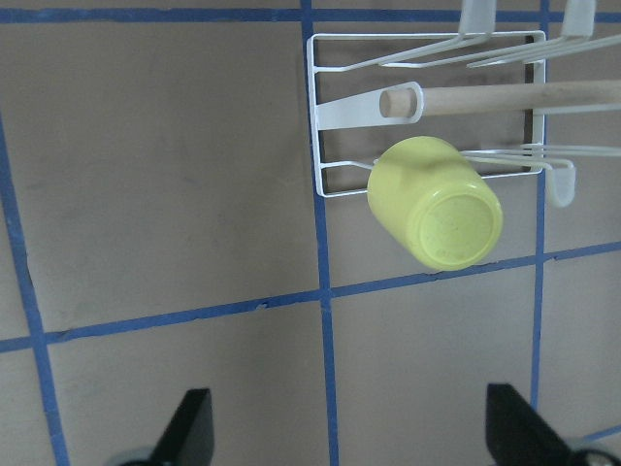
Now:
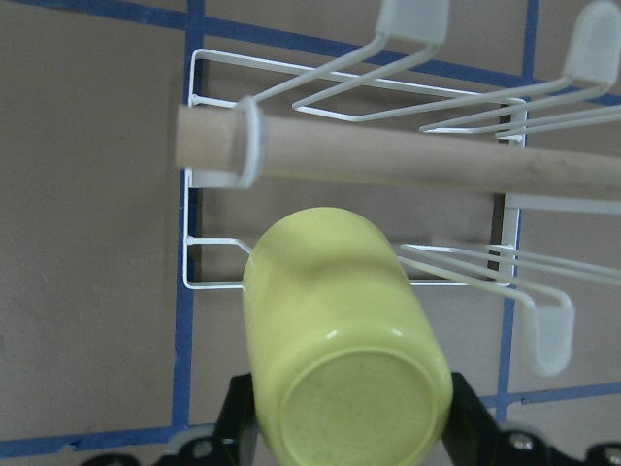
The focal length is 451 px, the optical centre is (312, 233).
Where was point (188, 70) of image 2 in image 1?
[305, 48]
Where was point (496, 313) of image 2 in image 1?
[531, 195]
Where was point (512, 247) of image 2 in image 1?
[540, 143]
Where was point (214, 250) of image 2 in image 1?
[335, 171]
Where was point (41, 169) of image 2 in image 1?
[225, 130]
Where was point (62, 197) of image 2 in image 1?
[239, 147]
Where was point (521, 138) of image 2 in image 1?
[543, 61]
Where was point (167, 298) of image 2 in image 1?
[309, 206]
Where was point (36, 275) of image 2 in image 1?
[230, 199]
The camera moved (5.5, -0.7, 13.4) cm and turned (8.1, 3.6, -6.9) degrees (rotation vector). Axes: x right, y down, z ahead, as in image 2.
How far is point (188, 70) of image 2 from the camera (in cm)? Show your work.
Same point in image 1: (305, 48)
Lens distortion: small
Corrected for the turn = (305, 48) rotated by (-8.1, -3.6, 6.9) degrees = (295, 117)
Shift in x = 295 − 188 = 107 px
Pixels from centre = 295 − 312 = -17 px
Depth = (focal length × move right − pixels from centre × move ahead) / shift = (451 × 5.5 − (-17) × 13.4) / 107 = (2480.5 − (-227.8)) / 107 = 2708.3 / 107 = 25.3 cm
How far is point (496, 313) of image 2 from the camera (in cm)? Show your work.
Same point in image 1: (531, 195)
Lens distortion: small
Corrected for the turn = (531, 195) rotated by (-8.1, -3.6, 6.9) degrees = (497, 283)
Shift in y = 283 − 313 = -30 px
Pixels from centre = 283 − 233 = 50 px
Depth = (focal length × move down − pixels from centre × move ahead) / shift = (451 × (-0.7) − 50 × 13.4) / (-30) = (-315.7 − 670) / (-30) = -985.7 / (-30) = 32.9 cm
